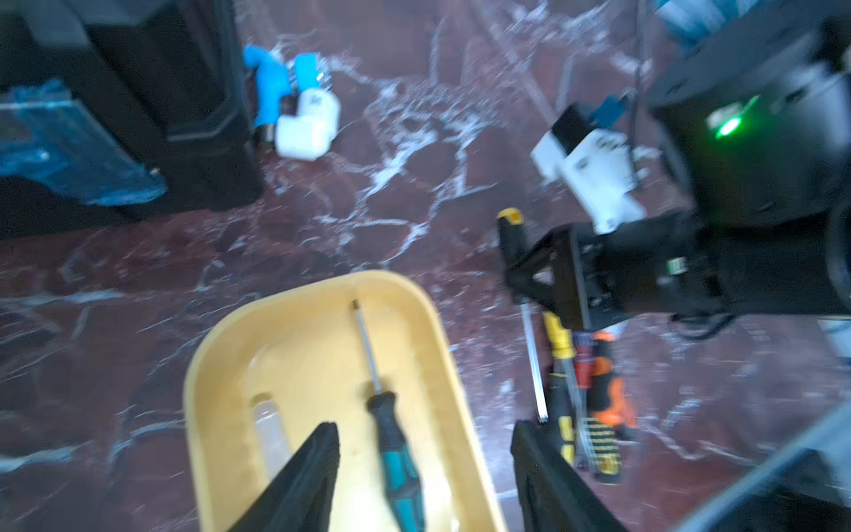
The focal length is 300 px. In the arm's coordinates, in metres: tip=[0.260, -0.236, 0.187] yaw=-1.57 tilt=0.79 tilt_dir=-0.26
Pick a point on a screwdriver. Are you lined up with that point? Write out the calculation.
Screwdriver: pixel (403, 490)
Spot straight below the gripper: (374, 387)
Gap right in the picture ~ 0.023 m
Gap up in the picture ~ -0.068 m
Picture right, in the arm's axes = (cos(yaw), sin(yaw)) = (cos(-1.57), sin(-1.57)) = (0.001, -1.000)
Picture up, in the arm's axes = (-sin(yaw), cos(yaw)) = (1.000, 0.001)
Move = gap right * picture right + gap up * picture up = 0.023 * (0.001, -1.000) + (-0.068) * (1.000, 0.001) = (-0.068, -0.023) m
Target = tip + move = (0.260, -0.236) + (-0.068, -0.023) = (0.192, -0.259) m
Distance to move = sqrt((-0.068)**2 + (-0.023)**2) = 0.072 m
Lined up (within 0.02 m)? 0.072 >= 0.02, so no
